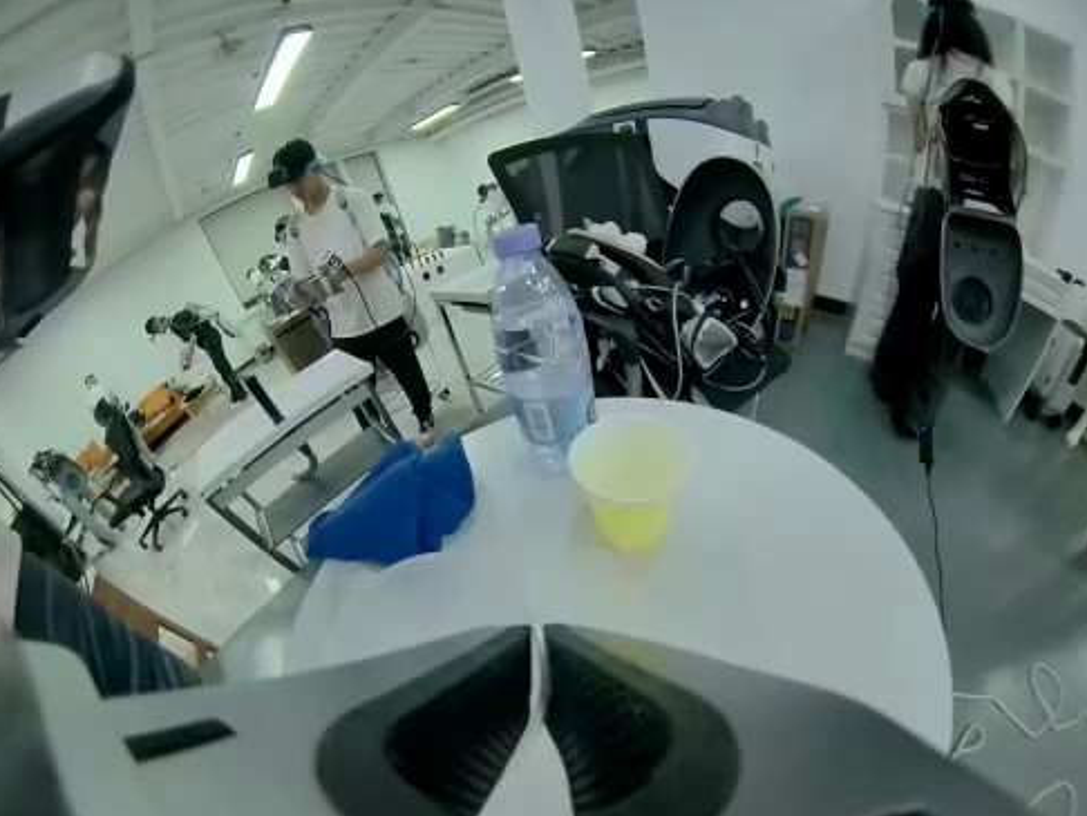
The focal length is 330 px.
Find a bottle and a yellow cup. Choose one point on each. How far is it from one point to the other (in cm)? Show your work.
Bottle: at (540, 340), depth ≈ 21.4 cm
Yellow cup: at (625, 461), depth ≈ 20.2 cm
Offset in the image plane ≈ 9.5 cm
Depth offset = 21.4 - 20.2 = 1.2 cm
Distance = sqrt(offset in the image plane^2 + depth offset^2) = sqrt(9.5^2 + 1.2^2) = 9.6 cm
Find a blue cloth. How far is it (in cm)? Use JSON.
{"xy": [417, 497], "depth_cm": 25.1}
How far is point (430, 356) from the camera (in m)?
2.701
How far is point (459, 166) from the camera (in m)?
3.784
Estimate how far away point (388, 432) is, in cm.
133.8
